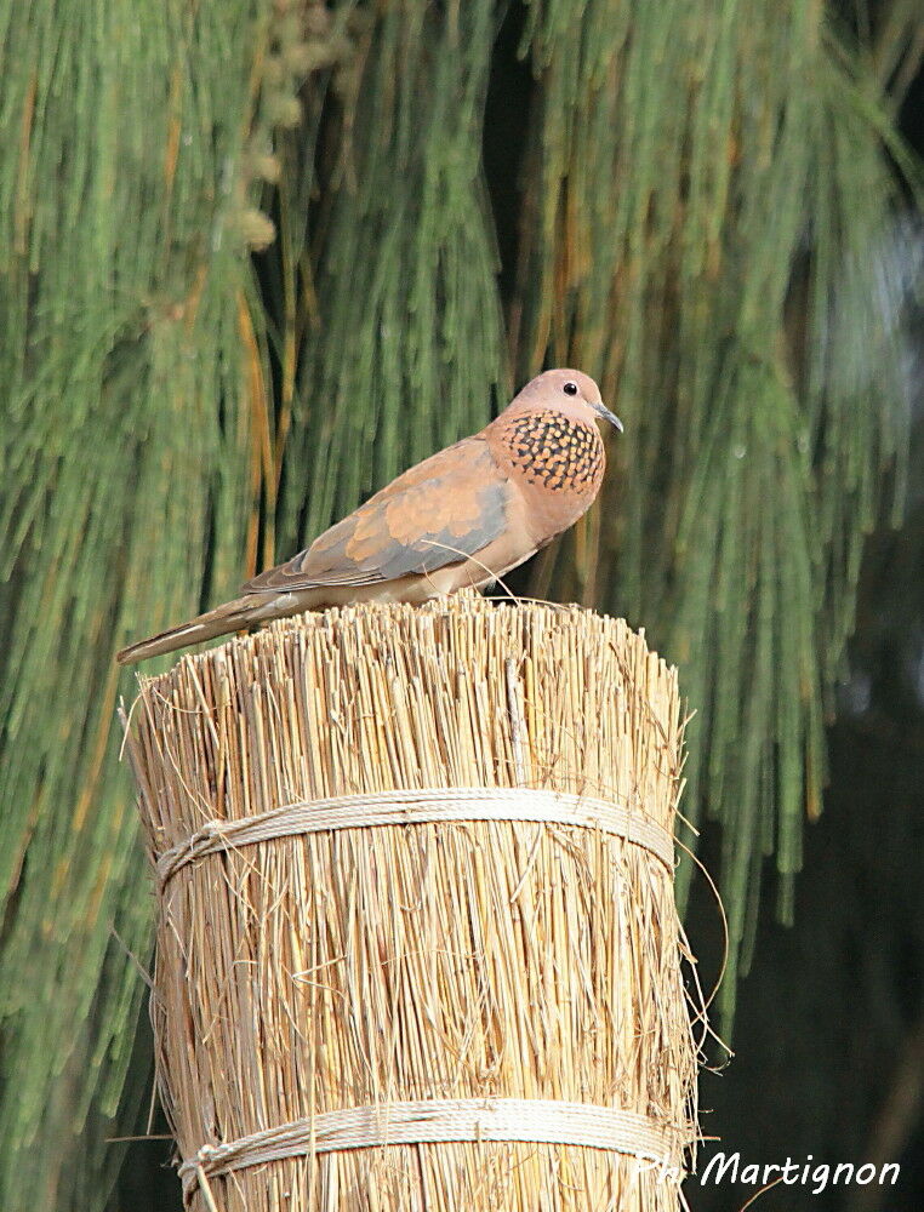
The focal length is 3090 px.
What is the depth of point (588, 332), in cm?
147.9
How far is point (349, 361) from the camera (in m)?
1.483
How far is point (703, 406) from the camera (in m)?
1.451
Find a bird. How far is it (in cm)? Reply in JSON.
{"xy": [437, 518], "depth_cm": 144.0}
